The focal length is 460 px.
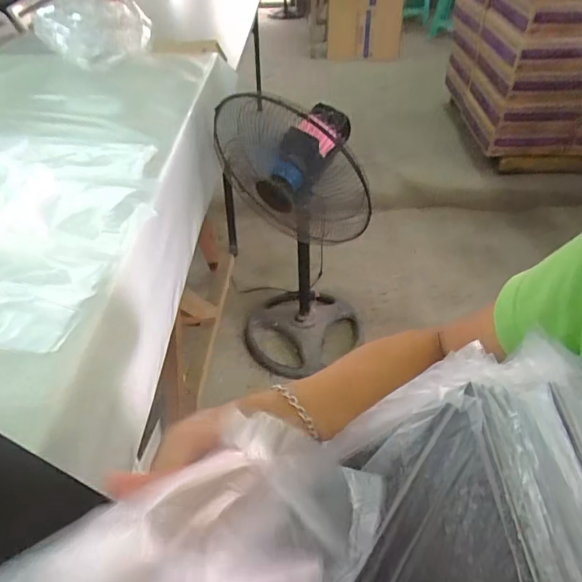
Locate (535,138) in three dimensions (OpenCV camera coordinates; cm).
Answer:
(96.6, -60.1, 182.3)

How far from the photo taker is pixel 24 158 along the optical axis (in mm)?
704

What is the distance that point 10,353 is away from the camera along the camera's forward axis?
0.449 meters

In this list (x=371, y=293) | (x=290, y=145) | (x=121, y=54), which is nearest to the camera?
(x=290, y=145)

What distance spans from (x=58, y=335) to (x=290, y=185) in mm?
655

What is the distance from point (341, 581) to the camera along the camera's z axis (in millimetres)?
236

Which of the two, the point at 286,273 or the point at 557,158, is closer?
the point at 286,273

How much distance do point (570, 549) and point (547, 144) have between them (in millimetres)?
1996

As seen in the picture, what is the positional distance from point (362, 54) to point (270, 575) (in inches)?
109.62

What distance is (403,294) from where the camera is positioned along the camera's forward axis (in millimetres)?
1590

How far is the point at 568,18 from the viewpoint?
57.13 inches

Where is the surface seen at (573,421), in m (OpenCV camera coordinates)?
(0.150, 0.069, 0.245)

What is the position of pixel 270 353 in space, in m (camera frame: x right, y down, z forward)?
(-0.065, 0.197, 1.446)

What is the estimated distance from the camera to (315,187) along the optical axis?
3.496 feet

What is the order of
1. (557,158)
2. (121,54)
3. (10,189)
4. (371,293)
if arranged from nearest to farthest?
(10,189) → (121,54) → (371,293) → (557,158)

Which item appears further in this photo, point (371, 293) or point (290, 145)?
point (371, 293)

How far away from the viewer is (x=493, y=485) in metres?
0.231

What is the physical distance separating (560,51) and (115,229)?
1.627 m

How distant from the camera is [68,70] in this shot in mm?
1099

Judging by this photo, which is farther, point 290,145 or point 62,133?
point 290,145

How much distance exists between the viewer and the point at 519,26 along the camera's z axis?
1.790 m

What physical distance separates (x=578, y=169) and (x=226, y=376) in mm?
1659

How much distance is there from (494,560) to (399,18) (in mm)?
2814
